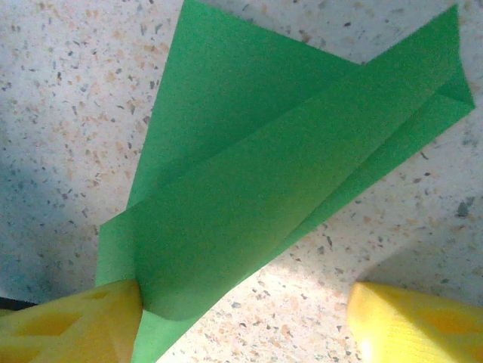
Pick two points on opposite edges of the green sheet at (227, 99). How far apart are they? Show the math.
True size ≈ 7.3 cm
Endpoints: (175, 33), (323, 220)
Size in the image = √((323 − 175)² + (220 − 33)²) = 238 px
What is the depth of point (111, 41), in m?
0.102
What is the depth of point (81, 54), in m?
0.107
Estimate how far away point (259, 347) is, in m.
0.109
